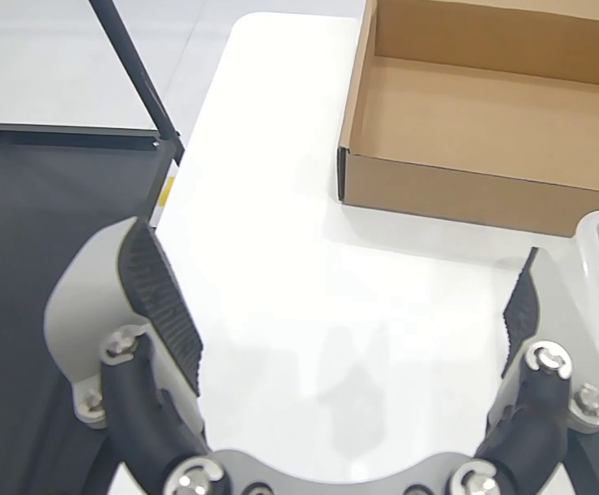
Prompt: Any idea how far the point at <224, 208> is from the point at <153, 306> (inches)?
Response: Around 9.3 in.

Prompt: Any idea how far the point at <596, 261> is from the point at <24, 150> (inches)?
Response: Around 32.5 in.

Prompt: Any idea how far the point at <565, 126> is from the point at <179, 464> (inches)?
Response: Around 17.2 in.

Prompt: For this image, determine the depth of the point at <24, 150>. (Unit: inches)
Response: Around 26.7 in.

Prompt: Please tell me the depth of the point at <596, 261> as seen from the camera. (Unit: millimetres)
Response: Around 218 mm.

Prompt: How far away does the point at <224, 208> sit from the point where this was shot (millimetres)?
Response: Around 332 mm.

